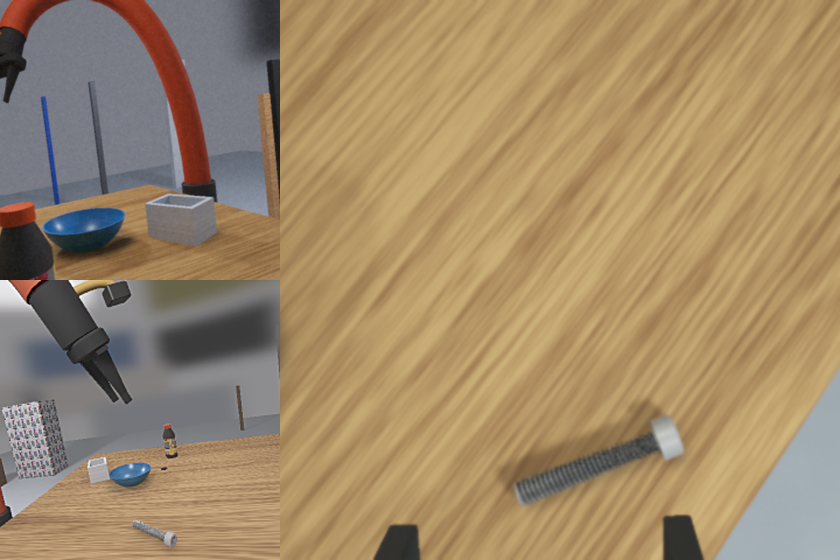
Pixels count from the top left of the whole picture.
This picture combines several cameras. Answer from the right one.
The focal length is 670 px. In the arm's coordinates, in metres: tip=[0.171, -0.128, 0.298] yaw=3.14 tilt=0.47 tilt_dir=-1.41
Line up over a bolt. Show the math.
Bolt: pixel (601, 462)
Where the gripper would land: (607, 493)
Offset right in the picture ≈ -0.002 m
Offset up in the picture ≈ 0.018 m
Picture right, in the arm's axes = (cos(yaw), sin(yaw)) = (cos(3.14), sin(3.14)) = (-1.000, 0.002)
Picture up, in the arm's axes = (-sin(yaw), cos(yaw)) = (-0.002, -1.000)
Move = offset right × picture right + offset up × picture up = -0.002 × (-1.000, 0.002) + 0.018 × (-0.002, -1.000) = (0.002, -0.018) m
Target = tip + move = (0.171, -0.128) + (0.002, -0.018) = (0.173, -0.146) m
Distance to move = √(0.002² + (-0.018)²) = 0.018 m
Lined up to begin with (within 0.02 m)? 0.018 < 0.02, so yes
